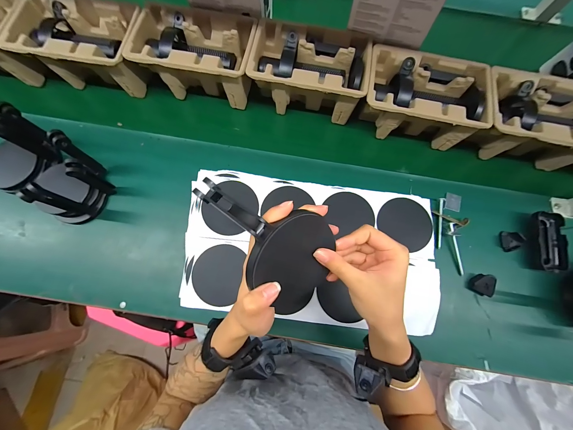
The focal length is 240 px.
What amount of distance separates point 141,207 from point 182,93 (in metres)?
0.262

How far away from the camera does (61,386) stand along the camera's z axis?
0.988 m

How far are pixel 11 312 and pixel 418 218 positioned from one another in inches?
60.64

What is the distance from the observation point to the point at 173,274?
435 millimetres

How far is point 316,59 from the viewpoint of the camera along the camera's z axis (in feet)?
1.609

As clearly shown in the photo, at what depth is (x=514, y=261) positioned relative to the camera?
17.96 inches

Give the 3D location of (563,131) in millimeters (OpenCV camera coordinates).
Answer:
(484, -146, 422)

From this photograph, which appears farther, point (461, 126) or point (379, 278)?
point (461, 126)

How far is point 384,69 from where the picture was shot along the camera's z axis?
19.11 inches

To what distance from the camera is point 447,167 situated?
0.572 metres

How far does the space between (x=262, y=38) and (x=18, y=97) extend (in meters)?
0.598

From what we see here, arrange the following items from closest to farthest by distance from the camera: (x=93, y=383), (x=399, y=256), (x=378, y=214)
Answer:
(x=399, y=256) → (x=378, y=214) → (x=93, y=383)

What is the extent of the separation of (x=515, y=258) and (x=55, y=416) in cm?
159.0

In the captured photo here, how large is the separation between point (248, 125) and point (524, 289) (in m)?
0.654

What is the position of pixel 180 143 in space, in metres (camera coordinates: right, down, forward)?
(-0.222, -0.148, 0.504)

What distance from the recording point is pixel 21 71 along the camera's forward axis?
1.626 feet

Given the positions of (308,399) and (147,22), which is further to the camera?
(147,22)

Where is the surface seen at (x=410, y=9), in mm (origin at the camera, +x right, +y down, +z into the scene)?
(216, -357, 419)

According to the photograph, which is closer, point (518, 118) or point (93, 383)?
point (518, 118)

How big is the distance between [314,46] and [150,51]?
0.307 m

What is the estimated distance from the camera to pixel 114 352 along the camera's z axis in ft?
3.440

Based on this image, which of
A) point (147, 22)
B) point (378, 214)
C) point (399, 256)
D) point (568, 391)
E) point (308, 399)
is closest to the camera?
point (399, 256)

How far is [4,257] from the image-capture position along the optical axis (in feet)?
1.423
